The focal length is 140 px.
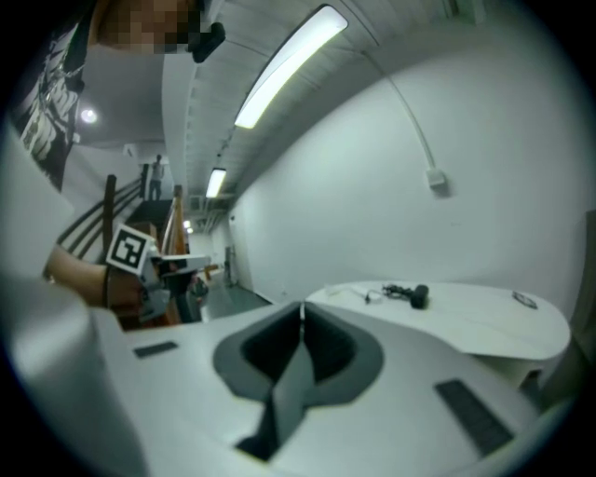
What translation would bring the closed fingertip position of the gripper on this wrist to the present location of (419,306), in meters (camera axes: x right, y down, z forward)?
(0.497, 0.239, 0.330)

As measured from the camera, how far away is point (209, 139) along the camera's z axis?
1.470m

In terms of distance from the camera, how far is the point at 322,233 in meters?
1.227

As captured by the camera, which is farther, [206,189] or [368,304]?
[206,189]

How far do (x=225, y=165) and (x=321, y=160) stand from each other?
6.504ft

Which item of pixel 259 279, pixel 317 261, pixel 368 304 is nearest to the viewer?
pixel 368 304

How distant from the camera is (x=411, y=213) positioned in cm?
68.6

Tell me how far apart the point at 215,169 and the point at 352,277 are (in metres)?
2.235

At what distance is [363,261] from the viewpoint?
0.953 m

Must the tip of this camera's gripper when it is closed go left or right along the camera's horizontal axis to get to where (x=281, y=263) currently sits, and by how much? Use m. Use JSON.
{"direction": "left", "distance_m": 0.240}

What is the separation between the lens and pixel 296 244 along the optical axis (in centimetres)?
152.2

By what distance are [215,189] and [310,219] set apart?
2.182m

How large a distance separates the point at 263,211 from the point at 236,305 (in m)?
1.858

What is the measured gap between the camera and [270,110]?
126.4 centimetres

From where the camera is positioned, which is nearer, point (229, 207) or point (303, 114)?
point (303, 114)

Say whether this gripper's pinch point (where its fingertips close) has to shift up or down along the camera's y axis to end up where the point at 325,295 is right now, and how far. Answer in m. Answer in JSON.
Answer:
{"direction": "down", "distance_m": 0.310}

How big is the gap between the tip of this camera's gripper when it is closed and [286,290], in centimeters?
181.7

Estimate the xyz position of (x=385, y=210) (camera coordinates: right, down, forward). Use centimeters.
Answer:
(54.0, -16.1, 80.8)

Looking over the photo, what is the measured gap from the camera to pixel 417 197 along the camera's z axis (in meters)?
0.646

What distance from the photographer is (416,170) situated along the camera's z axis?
2.052 feet

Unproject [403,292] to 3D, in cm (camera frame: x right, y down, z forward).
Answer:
(47.3, 26.1, 53.1)

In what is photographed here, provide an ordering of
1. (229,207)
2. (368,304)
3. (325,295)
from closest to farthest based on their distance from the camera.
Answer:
1. (368,304)
2. (325,295)
3. (229,207)

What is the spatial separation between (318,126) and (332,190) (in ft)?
2.195

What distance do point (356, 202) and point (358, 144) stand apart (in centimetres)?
43.1

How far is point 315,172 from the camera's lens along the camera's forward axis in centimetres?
121.6

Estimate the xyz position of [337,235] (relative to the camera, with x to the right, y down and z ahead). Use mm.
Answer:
(300, 0, 1109)

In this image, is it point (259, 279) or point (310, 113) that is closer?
point (310, 113)
